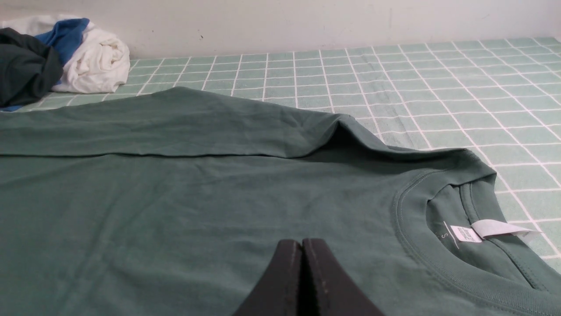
Input: Give the pixel coordinates of the collar.
Output: 438,219
